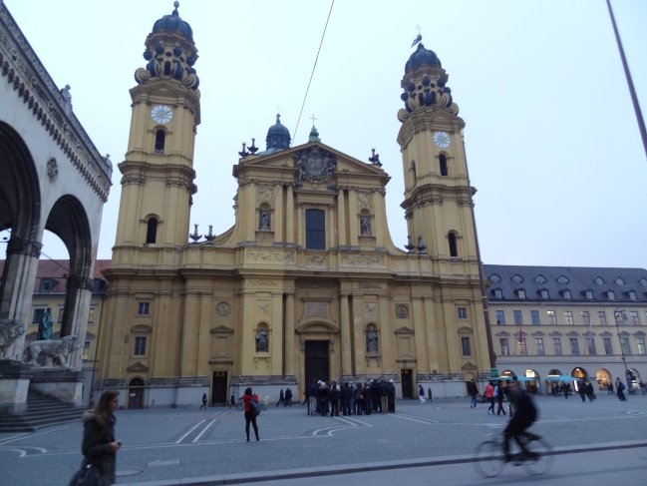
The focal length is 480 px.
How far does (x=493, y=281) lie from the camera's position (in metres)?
50.7

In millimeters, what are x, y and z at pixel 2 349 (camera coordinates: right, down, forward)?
(-10272, 3413, 15245)

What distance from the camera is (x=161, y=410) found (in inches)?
1117

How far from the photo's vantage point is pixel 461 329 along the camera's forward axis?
123 ft

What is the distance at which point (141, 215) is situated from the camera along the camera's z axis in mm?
34795

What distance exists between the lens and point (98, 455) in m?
4.87

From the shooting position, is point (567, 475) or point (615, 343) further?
point (615, 343)

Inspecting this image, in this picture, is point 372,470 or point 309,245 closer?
point 372,470

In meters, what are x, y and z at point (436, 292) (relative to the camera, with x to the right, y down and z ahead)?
(8.98, 3.97, 37.96)

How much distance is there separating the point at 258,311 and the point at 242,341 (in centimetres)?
229

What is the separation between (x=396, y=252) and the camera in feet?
125

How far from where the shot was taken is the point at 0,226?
22281 mm

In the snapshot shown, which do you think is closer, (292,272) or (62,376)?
(62,376)

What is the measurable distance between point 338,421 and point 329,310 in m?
17.2

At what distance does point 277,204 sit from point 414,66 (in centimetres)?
2165

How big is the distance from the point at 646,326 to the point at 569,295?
8246 mm

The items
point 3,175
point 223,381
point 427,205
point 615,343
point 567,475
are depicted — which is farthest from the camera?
point 615,343

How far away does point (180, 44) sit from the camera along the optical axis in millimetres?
39824

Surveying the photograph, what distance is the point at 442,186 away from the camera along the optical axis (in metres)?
40.7

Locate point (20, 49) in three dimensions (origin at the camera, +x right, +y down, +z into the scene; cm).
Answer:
(-952, -608, 1497)

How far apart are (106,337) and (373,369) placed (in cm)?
1826

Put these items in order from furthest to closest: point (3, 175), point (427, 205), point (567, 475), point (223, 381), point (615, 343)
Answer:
point (615, 343)
point (427, 205)
point (223, 381)
point (3, 175)
point (567, 475)

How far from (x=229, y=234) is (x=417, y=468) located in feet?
97.9
